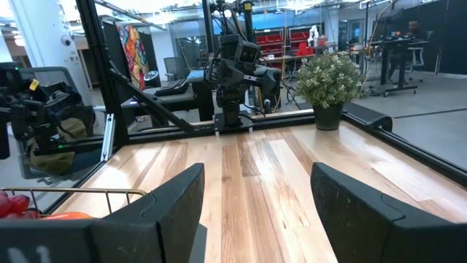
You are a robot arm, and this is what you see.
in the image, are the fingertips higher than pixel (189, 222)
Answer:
Yes.
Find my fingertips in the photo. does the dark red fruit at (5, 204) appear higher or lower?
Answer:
Lower.
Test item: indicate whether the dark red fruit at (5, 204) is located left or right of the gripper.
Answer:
Left.
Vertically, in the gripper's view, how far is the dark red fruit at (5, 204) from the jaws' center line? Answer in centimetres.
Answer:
10.4 cm down.
